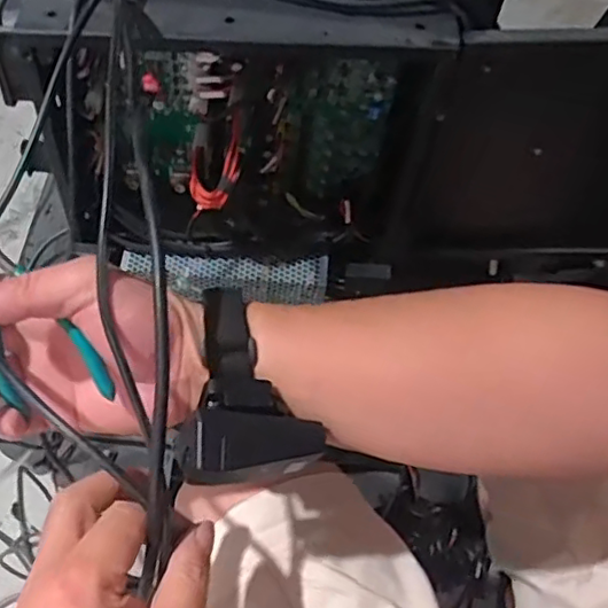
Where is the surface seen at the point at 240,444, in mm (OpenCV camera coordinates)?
(-31, 66, 310)

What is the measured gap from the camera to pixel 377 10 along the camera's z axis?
0.45 m

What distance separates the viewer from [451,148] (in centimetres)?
53.3

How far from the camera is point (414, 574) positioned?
43.6cm

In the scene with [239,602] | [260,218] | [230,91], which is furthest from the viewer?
[260,218]

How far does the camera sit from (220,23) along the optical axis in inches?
17.48

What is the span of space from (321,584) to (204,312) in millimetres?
181

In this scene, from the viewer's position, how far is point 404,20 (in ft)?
1.49

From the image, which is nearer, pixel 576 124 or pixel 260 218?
pixel 576 124

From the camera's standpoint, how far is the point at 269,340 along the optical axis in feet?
1.14

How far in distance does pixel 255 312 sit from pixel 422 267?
0.954ft

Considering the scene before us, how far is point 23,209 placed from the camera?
47.27 inches

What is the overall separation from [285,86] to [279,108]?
24 millimetres

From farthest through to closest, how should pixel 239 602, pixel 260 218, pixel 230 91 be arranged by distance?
1. pixel 260 218
2. pixel 230 91
3. pixel 239 602

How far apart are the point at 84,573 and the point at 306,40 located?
0.34m

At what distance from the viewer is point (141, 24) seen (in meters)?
0.44

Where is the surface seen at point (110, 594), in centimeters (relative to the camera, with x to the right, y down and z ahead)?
(-8.2, 12.5, 26.6)

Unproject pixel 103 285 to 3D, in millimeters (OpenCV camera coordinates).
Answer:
(-96, -9, 313)

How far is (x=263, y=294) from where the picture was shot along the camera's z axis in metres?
0.60

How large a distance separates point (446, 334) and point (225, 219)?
32.4cm

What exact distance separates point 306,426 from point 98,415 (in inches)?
4.59

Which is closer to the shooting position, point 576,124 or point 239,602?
point 239,602
